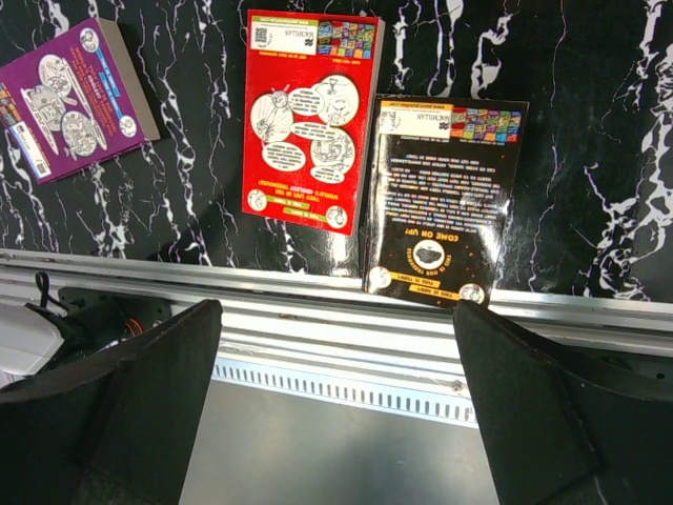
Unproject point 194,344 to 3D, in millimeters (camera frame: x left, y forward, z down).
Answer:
(44, 123, 26)

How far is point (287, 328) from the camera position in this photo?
50.9 centimetres

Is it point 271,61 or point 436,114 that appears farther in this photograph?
point 271,61

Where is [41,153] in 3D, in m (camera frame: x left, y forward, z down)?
(0.373, 0.508, -0.130)

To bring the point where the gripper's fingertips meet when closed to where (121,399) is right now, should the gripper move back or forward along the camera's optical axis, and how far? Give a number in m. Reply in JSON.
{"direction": "back", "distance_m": 0.066}

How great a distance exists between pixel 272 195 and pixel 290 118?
0.08 meters

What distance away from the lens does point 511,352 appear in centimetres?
10.1

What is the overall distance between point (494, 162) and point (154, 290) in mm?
452

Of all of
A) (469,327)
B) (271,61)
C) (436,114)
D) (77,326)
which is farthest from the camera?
(77,326)

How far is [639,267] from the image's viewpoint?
363 mm

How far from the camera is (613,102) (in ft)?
1.08

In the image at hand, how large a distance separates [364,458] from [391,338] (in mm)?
187

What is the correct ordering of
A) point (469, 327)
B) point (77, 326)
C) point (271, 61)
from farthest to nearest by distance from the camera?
1. point (77, 326)
2. point (271, 61)
3. point (469, 327)

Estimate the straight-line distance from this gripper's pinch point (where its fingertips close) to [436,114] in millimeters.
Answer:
265

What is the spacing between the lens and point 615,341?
1.280ft

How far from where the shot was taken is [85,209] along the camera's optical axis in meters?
0.55

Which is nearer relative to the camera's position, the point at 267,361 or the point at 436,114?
the point at 436,114

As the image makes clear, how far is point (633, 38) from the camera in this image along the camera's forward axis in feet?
1.03

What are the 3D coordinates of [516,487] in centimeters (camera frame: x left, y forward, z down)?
(-4.3, 9.9, 5.6)

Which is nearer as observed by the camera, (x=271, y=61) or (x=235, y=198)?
(x=271, y=61)

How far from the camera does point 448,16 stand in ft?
1.14

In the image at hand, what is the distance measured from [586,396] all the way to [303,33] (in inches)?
15.10

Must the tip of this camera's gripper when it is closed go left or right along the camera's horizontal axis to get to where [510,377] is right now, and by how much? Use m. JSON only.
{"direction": "right", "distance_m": 0.044}

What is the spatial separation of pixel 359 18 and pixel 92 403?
36.5 centimetres

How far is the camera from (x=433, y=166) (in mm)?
371

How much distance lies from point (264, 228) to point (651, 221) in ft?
1.23

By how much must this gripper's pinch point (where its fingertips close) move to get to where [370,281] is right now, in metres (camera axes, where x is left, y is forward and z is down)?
(-0.033, 0.280, 0.006)
